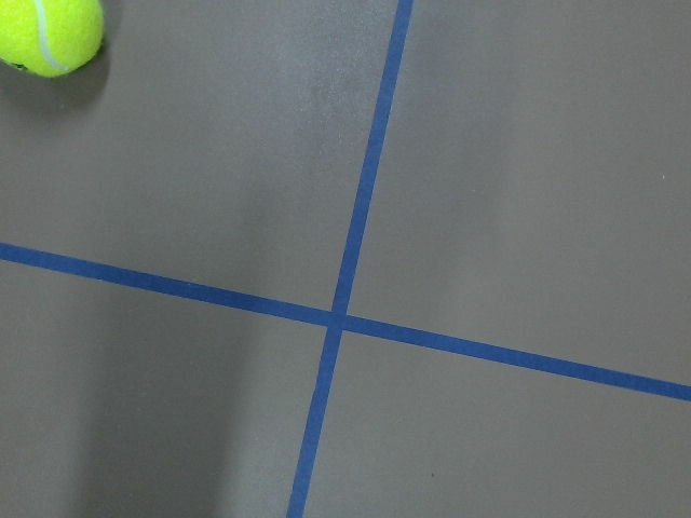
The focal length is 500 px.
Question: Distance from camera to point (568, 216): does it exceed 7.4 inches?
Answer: Yes

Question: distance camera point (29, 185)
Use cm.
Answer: Looks like 31.0 centimeters.

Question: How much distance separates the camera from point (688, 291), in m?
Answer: It's 0.348 meters away.

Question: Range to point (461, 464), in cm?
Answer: 32.6 centimeters from the camera.

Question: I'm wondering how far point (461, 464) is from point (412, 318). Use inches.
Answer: 4.0 inches or so.

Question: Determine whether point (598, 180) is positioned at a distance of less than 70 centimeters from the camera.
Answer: Yes

